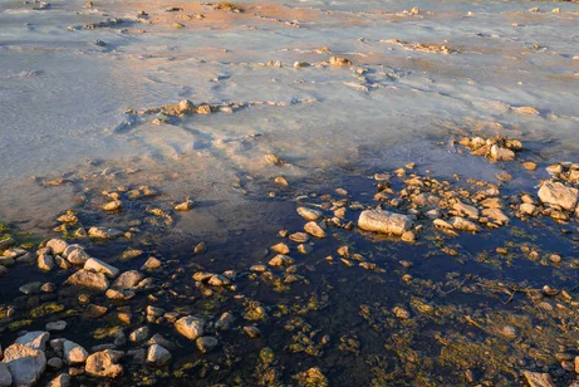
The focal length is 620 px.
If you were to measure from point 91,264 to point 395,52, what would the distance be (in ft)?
21.9

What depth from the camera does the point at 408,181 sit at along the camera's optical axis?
4.77 m

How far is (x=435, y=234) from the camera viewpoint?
4030 millimetres

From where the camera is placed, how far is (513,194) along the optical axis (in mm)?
4688

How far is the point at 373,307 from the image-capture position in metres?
3.27

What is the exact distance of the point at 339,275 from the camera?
3.54 m

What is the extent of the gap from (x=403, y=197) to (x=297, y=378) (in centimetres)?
210

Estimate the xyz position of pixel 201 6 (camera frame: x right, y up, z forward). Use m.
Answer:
(-1.71, 3.62, 11.96)

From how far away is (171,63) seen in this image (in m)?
7.57

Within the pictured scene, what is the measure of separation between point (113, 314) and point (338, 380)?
115 cm

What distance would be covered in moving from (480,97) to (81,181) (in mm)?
4576

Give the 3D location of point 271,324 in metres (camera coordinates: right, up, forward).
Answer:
(-0.09, -0.65, 3.09)

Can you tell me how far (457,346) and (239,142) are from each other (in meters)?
2.88

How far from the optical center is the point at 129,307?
316 centimetres

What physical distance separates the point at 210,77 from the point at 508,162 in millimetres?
3467

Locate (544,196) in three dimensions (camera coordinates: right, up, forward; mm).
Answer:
(1850, -22, 4516)

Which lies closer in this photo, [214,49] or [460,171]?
[460,171]

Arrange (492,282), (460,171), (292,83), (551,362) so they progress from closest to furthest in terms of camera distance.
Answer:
(551,362), (492,282), (460,171), (292,83)

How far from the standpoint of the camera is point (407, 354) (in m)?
2.91

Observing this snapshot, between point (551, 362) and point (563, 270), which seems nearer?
point (551, 362)

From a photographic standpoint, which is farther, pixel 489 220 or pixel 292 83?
pixel 292 83

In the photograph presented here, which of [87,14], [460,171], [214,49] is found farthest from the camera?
[87,14]

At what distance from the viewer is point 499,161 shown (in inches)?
207
